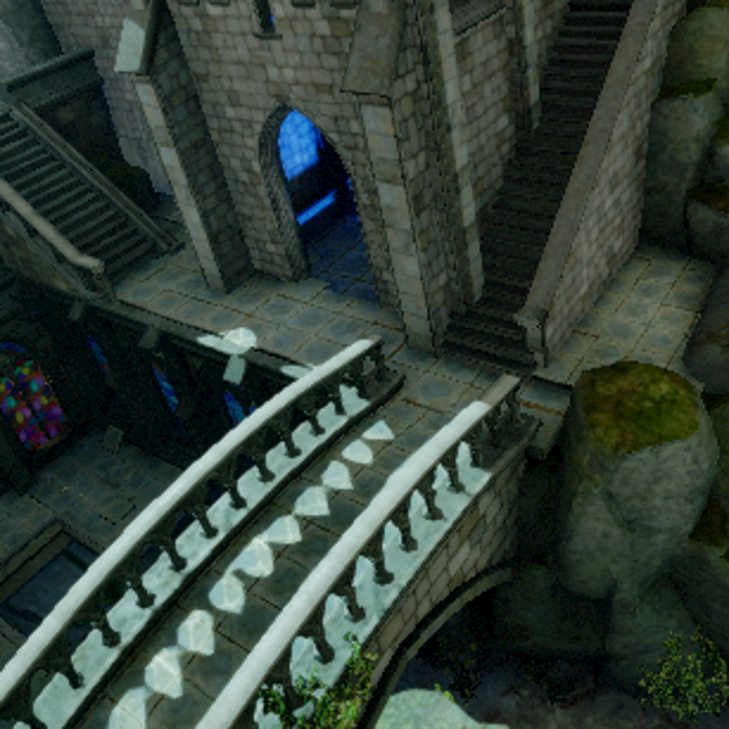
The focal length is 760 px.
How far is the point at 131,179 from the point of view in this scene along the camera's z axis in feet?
81.0

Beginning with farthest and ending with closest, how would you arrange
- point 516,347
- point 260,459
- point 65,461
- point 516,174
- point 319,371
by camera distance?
point 65,461
point 516,174
point 516,347
point 319,371
point 260,459

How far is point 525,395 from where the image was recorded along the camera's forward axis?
49.1 ft

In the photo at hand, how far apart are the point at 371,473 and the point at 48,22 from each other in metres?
20.6

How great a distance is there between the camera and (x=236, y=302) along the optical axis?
19828 mm

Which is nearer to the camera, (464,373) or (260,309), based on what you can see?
(464,373)

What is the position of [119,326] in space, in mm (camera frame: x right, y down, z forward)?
(-6641, -1141, 21488)

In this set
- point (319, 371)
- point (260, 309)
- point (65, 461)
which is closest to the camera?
point (319, 371)

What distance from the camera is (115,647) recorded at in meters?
11.8

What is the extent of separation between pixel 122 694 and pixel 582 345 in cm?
1025

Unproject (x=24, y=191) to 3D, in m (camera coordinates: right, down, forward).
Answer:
(-9.74, -5.11, 22.47)

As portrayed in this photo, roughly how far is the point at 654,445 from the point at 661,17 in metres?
9.59

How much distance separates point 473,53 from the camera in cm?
1448

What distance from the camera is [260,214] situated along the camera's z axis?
19.1 meters

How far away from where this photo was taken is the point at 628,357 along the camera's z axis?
1503cm

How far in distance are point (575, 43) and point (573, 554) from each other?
1115 cm

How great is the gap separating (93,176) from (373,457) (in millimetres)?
14333

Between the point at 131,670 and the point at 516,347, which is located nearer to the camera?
the point at 131,670

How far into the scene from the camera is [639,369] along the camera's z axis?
535 inches

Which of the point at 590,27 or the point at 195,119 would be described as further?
the point at 195,119

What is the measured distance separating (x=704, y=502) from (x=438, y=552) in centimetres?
519

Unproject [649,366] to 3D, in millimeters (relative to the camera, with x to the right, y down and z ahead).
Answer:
(5225, 12, 13538)

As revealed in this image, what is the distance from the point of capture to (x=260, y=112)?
663 inches
